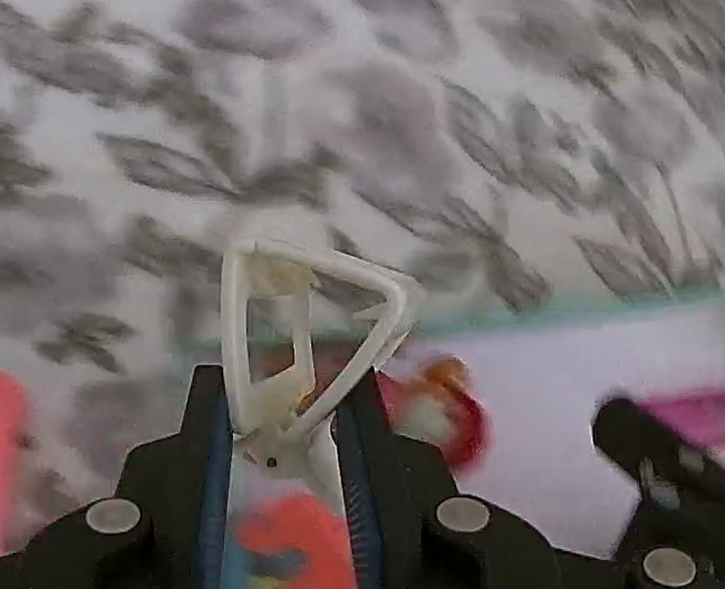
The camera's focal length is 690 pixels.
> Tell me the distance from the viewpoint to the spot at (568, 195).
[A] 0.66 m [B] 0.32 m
[B]
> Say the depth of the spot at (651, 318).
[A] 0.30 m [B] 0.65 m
[A]
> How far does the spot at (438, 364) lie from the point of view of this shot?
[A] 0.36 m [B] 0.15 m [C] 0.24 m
[C]
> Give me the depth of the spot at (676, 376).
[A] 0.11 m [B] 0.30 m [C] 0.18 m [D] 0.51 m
[B]
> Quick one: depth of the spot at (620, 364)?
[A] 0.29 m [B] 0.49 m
[A]
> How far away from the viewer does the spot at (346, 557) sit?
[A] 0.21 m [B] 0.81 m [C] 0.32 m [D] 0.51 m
[A]
